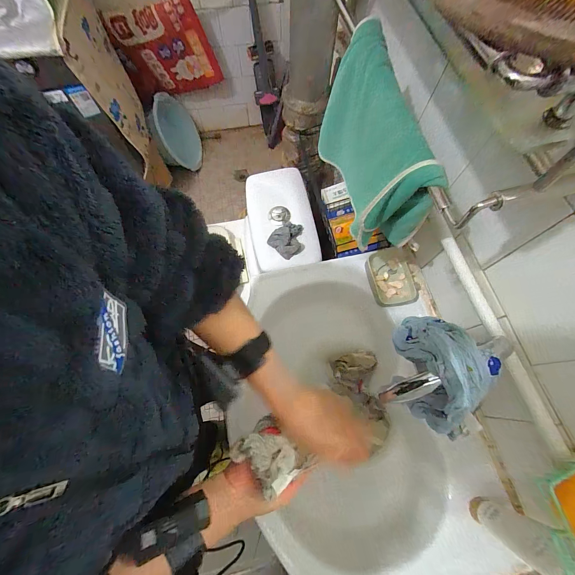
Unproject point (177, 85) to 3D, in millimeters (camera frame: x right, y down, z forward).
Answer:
(-614, -1125, 1526)

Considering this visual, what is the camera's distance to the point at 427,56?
486mm

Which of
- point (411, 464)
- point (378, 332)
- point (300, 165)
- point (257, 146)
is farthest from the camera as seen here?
point (257, 146)

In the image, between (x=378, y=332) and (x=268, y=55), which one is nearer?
(x=378, y=332)

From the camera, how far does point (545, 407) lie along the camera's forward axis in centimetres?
38.2

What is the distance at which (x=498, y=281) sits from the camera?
42.5 centimetres

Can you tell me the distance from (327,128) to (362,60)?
5.60 inches

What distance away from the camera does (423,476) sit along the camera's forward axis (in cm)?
53.9

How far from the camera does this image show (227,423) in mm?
332

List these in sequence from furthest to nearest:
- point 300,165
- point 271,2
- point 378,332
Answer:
point 271,2 > point 300,165 > point 378,332

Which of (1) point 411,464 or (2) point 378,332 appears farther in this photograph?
(2) point 378,332

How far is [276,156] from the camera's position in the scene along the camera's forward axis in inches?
68.63

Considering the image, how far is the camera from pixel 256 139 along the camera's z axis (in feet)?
5.929

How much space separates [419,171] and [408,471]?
567 mm

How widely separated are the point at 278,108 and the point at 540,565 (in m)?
1.890

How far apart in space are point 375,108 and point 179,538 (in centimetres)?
55.8

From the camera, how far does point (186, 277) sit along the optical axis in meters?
0.272

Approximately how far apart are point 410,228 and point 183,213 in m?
0.326

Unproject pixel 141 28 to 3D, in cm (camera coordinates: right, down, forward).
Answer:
(-65.4, -116.2, 123.1)

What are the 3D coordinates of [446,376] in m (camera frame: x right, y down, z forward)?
(0.160, 0.089, 0.276)

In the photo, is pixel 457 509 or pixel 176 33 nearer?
pixel 457 509

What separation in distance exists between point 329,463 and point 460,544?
0.247m

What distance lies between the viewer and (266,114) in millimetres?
1659
